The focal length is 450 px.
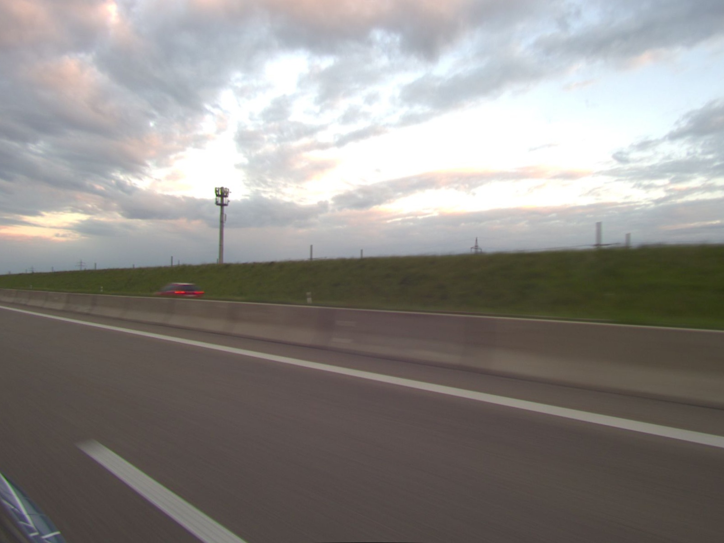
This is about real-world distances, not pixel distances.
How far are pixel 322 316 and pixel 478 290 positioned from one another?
23842mm

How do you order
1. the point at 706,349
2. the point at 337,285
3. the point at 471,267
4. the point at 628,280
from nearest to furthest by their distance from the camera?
the point at 706,349 → the point at 628,280 → the point at 471,267 → the point at 337,285

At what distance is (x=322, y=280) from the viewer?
4373 centimetres

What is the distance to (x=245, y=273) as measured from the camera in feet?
181

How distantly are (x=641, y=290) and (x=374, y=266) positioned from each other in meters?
22.3

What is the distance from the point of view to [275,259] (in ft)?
184

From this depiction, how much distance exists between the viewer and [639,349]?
5.44 meters

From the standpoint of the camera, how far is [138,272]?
81.0 meters

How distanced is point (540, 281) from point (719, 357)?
25.6m

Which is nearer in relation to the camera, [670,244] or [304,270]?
[670,244]

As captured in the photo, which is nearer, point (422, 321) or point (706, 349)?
point (706, 349)

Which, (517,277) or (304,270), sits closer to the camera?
(517,277)

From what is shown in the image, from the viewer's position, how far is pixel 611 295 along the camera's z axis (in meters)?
25.2

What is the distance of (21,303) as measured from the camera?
2637cm

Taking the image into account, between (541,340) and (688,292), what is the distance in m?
22.3

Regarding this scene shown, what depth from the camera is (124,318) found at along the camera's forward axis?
15903mm

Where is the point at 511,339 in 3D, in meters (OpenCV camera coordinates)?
(2.16, 0.95, 6.45)

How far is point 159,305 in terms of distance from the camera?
47.4 feet

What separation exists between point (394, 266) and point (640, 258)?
19.1 metres

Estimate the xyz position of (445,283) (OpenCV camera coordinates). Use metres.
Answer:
(6.27, 0.90, 33.92)

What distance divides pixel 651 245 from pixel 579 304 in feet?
22.3

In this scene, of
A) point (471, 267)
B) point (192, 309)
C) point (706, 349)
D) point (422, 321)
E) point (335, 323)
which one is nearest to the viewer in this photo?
point (706, 349)

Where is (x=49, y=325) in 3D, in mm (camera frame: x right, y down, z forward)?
(-10060, 1685, 14806)
